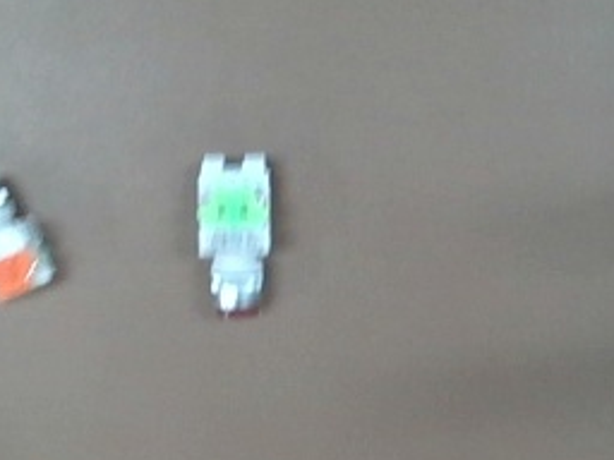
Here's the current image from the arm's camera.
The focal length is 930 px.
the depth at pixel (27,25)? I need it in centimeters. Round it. 51cm
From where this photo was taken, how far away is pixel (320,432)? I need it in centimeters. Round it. 53cm
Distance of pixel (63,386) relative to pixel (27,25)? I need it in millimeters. 198mm
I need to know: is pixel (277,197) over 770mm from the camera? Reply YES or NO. NO
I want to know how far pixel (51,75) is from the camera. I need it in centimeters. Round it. 51cm
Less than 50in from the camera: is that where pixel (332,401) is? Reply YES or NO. YES
